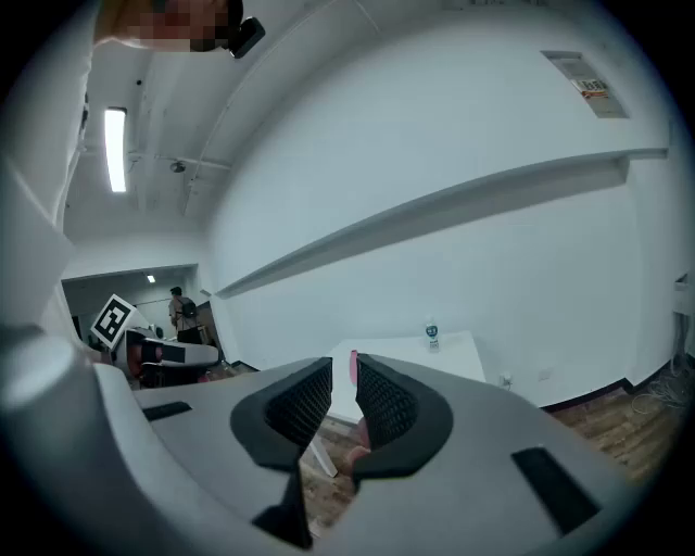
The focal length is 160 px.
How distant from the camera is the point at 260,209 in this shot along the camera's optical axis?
1443 mm

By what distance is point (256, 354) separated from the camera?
7.356ft

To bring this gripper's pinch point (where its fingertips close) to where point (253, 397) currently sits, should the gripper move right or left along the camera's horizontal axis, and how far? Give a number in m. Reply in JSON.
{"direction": "left", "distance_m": 0.033}

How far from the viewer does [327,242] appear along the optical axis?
123.0 cm

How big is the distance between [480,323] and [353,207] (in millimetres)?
958

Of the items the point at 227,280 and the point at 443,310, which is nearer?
the point at 443,310

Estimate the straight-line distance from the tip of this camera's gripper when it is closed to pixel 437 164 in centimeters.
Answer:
90.2

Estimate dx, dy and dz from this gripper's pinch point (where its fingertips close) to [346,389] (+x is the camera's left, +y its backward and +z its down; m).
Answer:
(-0.014, -0.482, 0.403)

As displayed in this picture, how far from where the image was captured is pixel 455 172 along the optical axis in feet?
1.952

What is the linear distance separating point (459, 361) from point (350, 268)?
0.838 m

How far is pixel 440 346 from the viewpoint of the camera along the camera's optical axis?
0.683 metres

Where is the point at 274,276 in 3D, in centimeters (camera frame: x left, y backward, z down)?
(75.5, -167.6, 0.1)

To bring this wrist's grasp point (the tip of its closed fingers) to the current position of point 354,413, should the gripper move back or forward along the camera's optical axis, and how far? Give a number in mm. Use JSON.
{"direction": "forward", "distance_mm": 338}

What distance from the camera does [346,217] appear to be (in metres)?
0.934

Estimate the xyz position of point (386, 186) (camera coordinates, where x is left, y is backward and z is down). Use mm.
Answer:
(-214, -787, -472)

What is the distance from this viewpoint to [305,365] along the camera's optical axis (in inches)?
3.71

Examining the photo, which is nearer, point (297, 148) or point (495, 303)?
point (495, 303)

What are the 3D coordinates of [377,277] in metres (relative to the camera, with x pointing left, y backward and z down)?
(-0.206, -1.042, 0.007)

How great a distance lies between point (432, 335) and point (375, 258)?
56.3 cm

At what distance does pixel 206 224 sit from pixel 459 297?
157.44 inches

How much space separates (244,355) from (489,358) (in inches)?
134.10

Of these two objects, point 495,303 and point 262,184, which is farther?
point 262,184

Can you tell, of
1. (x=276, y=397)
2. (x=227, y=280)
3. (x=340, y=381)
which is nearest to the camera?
(x=276, y=397)

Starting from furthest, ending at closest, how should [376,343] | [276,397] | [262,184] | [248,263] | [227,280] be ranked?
[227,280] > [248,263] > [262,184] > [376,343] > [276,397]

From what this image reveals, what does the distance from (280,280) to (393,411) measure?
1.695 m

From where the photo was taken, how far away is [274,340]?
1853 millimetres

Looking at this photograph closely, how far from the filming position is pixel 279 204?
1.265 metres
